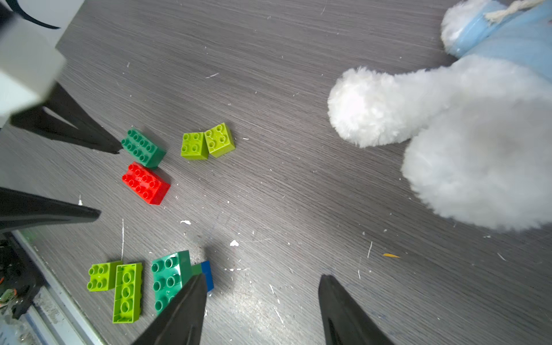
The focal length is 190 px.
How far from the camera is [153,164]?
288 mm

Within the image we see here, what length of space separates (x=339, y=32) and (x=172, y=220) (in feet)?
1.117

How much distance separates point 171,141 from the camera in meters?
0.302

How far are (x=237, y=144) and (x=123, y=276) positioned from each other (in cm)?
22.3

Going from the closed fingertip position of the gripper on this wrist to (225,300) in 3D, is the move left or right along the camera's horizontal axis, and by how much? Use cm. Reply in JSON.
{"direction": "left", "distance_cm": 4.9}

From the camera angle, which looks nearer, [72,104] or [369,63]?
[72,104]

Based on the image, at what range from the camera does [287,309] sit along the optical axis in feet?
0.693

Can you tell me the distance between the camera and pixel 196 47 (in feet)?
1.094

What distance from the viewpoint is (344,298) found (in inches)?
2.94

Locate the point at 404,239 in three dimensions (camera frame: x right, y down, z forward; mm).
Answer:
(142, 63, 199)

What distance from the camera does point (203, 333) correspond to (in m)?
0.228

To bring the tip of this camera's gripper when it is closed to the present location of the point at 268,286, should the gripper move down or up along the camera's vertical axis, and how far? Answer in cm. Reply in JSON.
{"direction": "down", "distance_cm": 7.0}

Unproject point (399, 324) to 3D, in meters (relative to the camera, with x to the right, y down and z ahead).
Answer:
(0.128, 0.134, 0.185)

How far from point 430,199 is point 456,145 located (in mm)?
32

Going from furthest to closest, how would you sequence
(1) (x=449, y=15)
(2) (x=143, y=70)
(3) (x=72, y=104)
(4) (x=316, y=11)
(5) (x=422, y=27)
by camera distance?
(2) (x=143, y=70)
(4) (x=316, y=11)
(5) (x=422, y=27)
(1) (x=449, y=15)
(3) (x=72, y=104)

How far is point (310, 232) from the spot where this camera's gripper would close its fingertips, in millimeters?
138

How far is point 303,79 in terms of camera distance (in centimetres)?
26.9

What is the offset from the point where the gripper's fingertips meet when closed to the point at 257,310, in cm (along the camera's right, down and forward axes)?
(-1.0, 9.4, 12.3)

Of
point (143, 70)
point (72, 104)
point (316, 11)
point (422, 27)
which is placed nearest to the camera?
point (72, 104)

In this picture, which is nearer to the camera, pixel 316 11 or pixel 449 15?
pixel 449 15

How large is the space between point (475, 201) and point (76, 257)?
45.8 cm

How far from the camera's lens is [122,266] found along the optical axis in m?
0.259

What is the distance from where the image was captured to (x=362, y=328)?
61 millimetres

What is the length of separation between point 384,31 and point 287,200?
24.6cm

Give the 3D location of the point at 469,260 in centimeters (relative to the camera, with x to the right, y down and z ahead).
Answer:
(19.2, 7.6, 18.2)

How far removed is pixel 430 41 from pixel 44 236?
2.075ft

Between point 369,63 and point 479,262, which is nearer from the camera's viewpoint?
point 479,262
